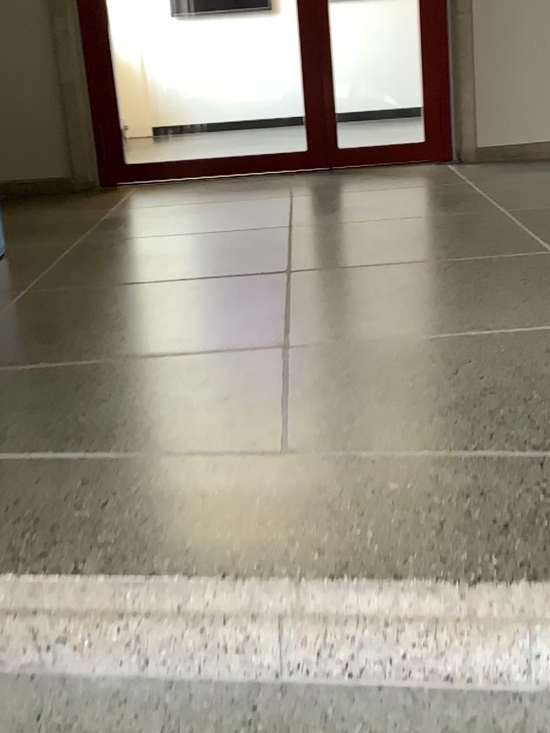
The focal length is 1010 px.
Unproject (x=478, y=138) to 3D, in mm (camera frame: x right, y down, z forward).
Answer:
(943, -1052, 4567)

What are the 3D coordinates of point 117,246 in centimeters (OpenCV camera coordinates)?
(-51, -39, 330)

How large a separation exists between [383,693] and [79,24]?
387 cm

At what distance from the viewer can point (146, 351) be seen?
2151mm

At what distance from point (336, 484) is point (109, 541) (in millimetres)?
327

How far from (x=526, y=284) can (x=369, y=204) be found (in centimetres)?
140

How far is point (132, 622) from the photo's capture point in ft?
4.50

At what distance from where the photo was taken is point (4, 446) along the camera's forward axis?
172 centimetres

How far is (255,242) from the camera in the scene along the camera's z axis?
10.5 feet

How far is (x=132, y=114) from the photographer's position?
4796 millimetres

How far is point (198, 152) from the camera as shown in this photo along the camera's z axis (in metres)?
4.82

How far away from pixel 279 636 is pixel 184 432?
47 centimetres

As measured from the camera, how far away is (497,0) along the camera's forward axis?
4398 millimetres

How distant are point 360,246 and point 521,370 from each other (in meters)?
1.20

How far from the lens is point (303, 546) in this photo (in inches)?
51.1

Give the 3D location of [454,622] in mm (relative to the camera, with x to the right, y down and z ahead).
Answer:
(222, 312, 1274)

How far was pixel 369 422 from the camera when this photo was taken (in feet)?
5.49
